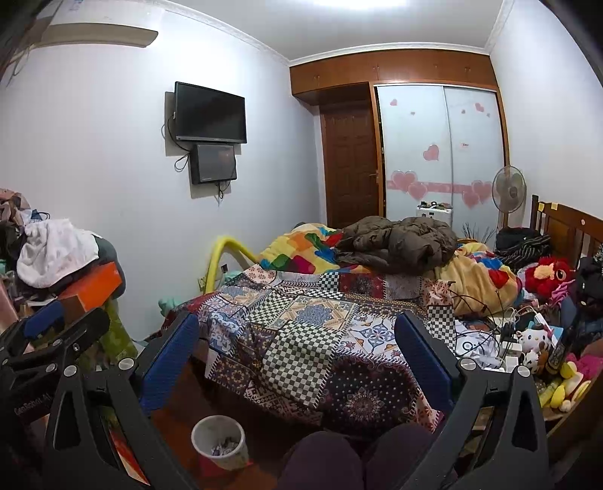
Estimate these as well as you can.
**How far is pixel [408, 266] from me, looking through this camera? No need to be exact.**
Around 83 cm.

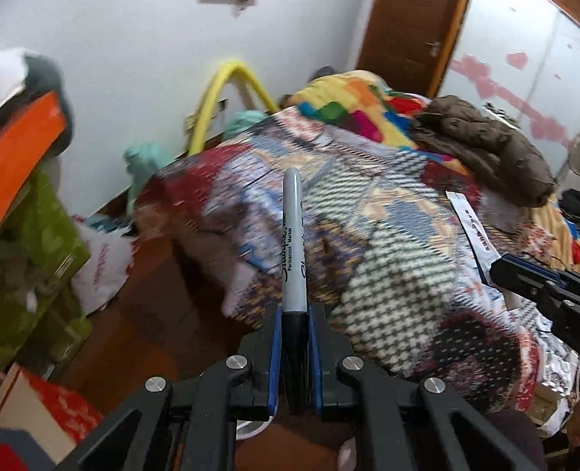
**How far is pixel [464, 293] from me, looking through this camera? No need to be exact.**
Around 41 cm.

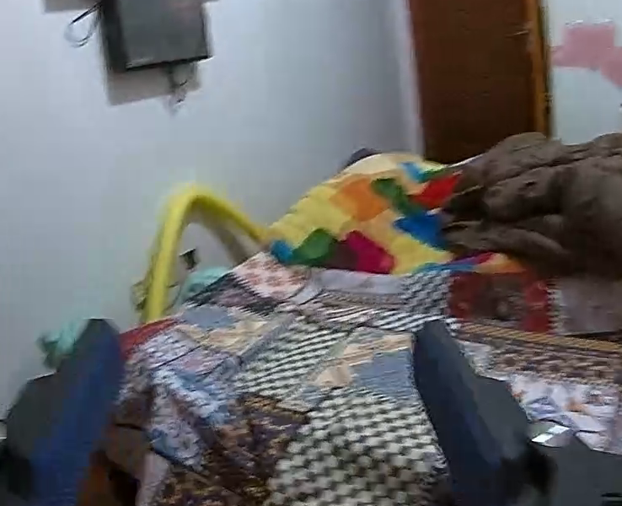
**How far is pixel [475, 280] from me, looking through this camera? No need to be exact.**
Around 93 cm.

